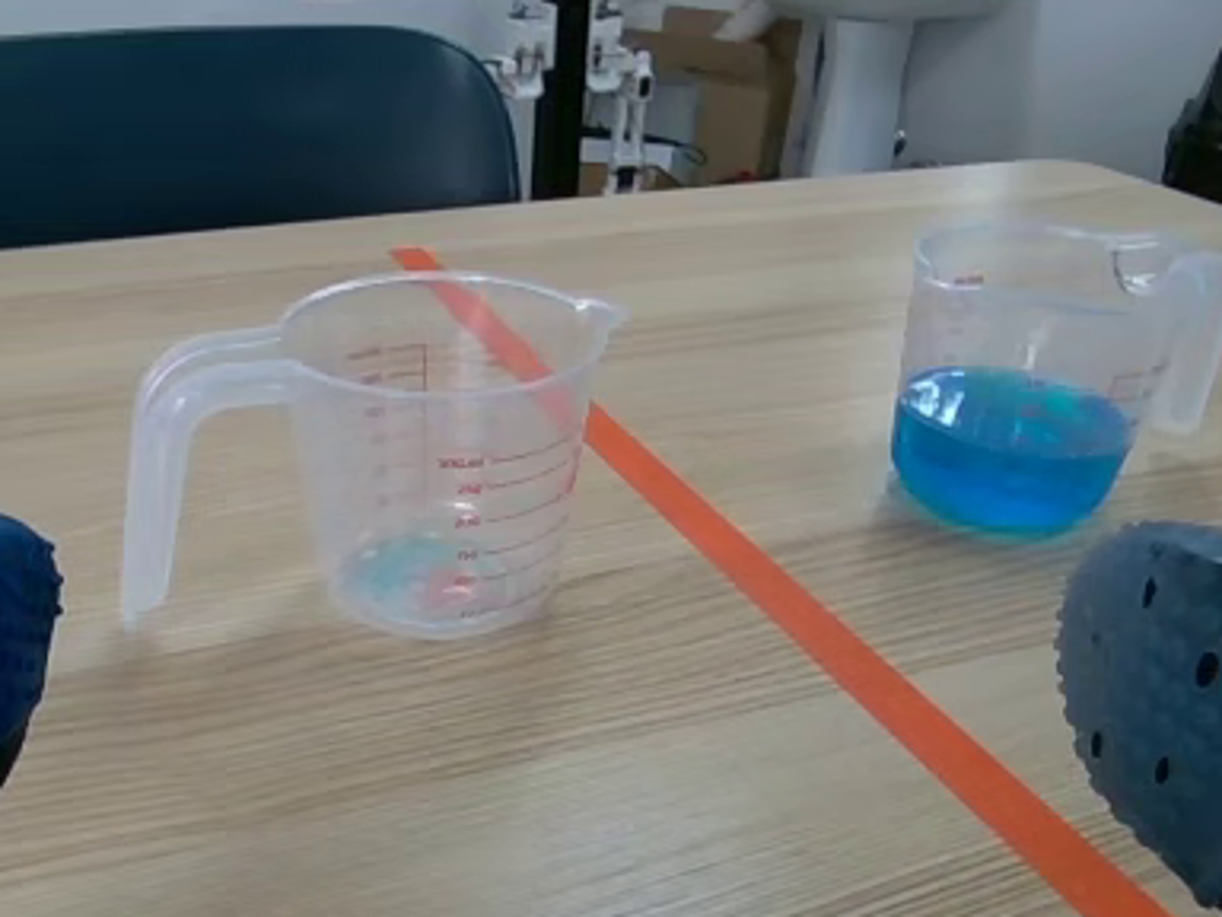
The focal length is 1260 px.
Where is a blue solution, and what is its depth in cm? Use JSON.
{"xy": [1007, 450], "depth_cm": 41.4}
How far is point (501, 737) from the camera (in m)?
0.337
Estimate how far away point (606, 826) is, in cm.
30.9
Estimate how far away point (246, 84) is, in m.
0.777
